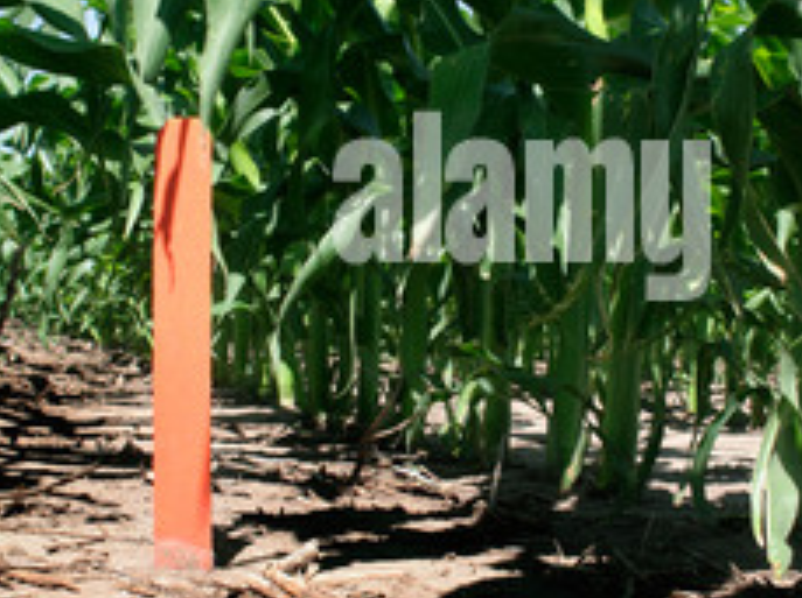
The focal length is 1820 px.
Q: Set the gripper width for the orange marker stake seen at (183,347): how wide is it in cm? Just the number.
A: 2.4
